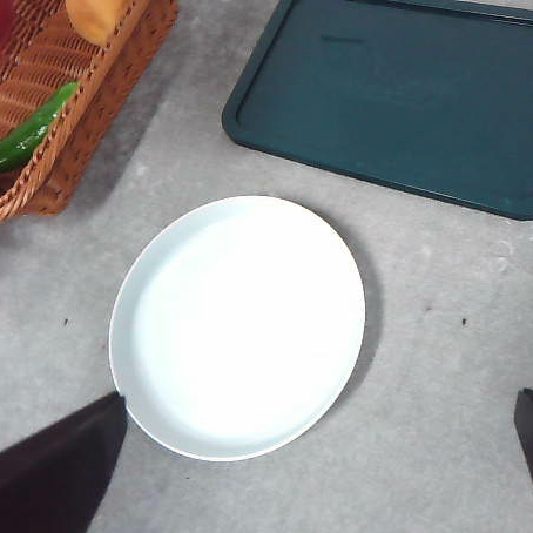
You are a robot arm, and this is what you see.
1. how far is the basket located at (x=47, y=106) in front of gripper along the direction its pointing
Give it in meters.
~0.339 m
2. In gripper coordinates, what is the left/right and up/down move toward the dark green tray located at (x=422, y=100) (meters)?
0.077 m to the right; 0.054 m up
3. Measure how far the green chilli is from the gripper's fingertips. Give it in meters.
~0.405 m
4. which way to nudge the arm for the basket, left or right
Left
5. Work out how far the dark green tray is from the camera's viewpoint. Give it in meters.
~0.405 m
